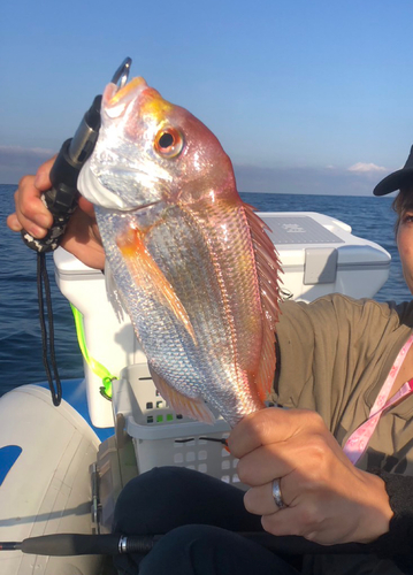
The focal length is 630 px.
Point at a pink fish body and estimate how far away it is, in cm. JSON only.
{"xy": [183, 254], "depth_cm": 42.2}
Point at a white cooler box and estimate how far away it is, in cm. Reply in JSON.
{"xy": [303, 278], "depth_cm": 85.9}
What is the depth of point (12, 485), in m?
0.711
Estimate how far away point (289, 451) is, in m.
0.402
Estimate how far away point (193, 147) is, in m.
0.412
